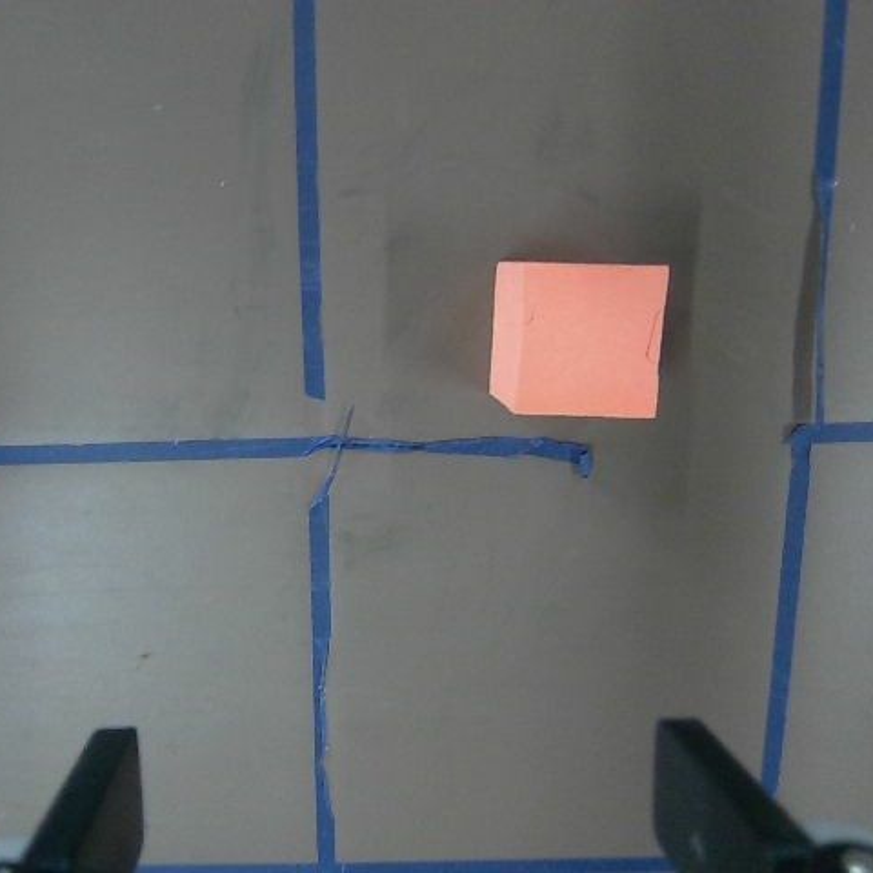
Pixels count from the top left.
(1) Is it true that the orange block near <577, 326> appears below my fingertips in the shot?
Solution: no
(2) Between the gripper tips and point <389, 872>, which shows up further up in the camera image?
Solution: the gripper tips
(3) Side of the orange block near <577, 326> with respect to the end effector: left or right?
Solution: right
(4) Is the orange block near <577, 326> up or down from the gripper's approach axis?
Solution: up
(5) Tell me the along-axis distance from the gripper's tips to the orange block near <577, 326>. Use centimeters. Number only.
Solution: 20.4
